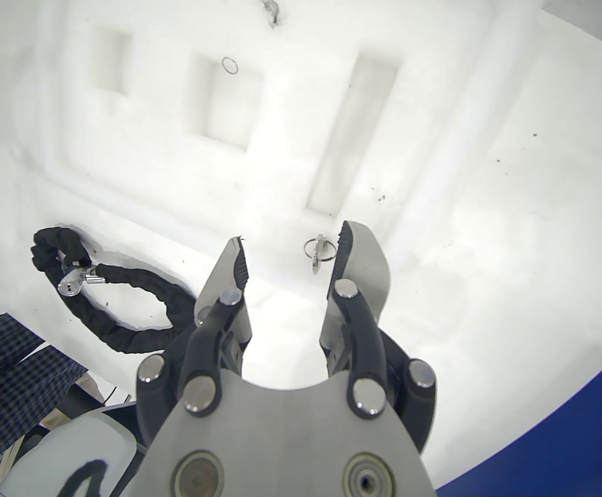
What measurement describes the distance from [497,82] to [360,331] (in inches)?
5.20

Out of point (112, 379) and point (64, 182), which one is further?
point (112, 379)

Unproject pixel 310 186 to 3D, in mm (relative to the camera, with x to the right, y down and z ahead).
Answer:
(11, -34, 144)

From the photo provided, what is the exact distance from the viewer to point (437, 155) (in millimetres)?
117

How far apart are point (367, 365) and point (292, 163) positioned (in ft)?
0.382

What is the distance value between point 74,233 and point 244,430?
0.321 metres

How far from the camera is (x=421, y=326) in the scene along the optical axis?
0.194 metres

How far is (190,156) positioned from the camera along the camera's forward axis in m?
0.156

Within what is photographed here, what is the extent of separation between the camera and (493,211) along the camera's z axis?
0.148m

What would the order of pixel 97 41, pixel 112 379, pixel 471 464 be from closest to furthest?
pixel 97 41, pixel 471 464, pixel 112 379

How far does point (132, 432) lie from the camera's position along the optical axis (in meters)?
0.449

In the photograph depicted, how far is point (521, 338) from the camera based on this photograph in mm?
172

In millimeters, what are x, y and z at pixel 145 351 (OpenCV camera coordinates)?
(-178, 136, 268)

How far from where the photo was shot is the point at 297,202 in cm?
14.9

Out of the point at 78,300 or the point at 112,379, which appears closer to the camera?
the point at 78,300

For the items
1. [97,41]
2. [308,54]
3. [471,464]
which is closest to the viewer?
[308,54]

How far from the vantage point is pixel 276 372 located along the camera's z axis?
0.862 ft

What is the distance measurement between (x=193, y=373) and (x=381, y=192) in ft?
0.413

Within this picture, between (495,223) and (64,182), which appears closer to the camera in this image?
(495,223)

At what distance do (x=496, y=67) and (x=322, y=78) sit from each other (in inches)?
3.32

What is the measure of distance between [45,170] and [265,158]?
0.198 m

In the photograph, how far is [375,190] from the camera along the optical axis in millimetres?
134

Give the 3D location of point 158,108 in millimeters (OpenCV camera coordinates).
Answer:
(-91, -89, 149)
